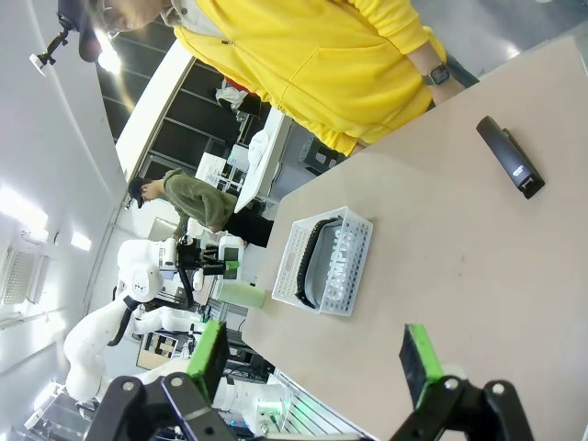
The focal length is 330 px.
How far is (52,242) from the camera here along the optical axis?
2834 mm

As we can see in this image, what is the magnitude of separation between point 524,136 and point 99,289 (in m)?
5.61

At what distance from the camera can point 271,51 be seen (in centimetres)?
63.5

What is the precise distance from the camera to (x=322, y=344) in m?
0.69

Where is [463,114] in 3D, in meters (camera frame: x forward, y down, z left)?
(0.504, -0.195, -0.292)

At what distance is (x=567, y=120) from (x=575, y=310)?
0.23 metres

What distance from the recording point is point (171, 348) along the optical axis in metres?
2.94

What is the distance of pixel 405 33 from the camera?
54.1 cm

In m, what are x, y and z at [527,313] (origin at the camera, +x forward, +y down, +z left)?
(0.297, 0.096, -0.258)

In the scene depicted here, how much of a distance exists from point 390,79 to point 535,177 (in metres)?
0.43

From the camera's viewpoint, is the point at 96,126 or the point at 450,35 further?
the point at 96,126

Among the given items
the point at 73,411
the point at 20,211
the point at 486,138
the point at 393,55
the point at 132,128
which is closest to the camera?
the point at 486,138

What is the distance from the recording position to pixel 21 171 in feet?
6.60

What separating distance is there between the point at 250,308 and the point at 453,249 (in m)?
0.96

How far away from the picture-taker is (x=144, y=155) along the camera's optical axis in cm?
443.9

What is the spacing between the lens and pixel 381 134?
774 millimetres

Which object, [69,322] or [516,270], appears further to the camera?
[69,322]

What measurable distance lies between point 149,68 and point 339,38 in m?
4.43

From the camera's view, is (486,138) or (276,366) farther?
(276,366)

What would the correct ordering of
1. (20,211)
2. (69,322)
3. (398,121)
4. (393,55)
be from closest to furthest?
1. (393,55)
2. (398,121)
3. (20,211)
4. (69,322)

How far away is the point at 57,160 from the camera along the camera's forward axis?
2.58 metres

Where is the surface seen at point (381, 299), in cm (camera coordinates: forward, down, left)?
(56.3, 12.6, -15.3)

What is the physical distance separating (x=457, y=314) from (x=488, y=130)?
24.6 centimetres
